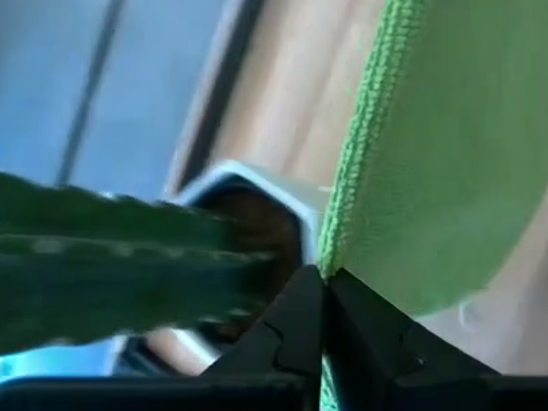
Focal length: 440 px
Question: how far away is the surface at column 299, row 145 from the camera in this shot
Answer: About 0.42 metres.

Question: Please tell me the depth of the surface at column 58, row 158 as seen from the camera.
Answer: Around 2.03 metres.

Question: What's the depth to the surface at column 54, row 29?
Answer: Roughly 2.06 metres from the viewpoint.

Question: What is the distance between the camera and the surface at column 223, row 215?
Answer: The depth is 0.30 metres.

